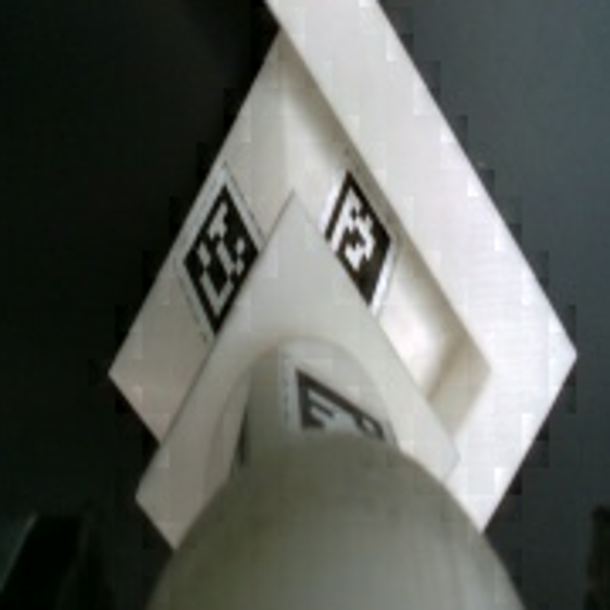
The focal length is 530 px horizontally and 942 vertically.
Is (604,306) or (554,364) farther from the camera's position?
(604,306)

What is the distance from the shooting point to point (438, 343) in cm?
18.3

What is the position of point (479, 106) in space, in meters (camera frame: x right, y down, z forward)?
(0.061, -0.039, 0.185)

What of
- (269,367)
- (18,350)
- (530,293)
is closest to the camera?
(269,367)

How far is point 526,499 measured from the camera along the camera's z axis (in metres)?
0.21

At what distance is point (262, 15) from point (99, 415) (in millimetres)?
97

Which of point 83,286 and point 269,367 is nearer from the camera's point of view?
point 269,367

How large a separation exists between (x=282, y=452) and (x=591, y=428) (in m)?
0.18

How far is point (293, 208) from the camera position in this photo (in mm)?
123

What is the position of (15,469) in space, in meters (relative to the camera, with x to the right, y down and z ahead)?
(-0.102, 0.033, 0.192)

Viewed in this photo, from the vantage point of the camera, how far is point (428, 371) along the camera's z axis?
0.18 metres

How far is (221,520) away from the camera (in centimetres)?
6.6

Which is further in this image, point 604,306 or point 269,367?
point 604,306

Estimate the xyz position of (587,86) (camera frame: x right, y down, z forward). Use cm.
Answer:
(10.0, -4.3, 18.7)

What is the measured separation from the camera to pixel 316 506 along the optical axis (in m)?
0.06

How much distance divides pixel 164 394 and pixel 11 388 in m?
0.06

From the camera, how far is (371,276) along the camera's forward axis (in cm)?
17.3

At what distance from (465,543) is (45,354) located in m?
0.17

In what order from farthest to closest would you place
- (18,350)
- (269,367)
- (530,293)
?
(18,350), (530,293), (269,367)

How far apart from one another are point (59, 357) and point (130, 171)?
45mm

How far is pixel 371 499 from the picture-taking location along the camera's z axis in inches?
2.45

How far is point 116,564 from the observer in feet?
0.66

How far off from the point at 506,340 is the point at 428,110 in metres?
0.05
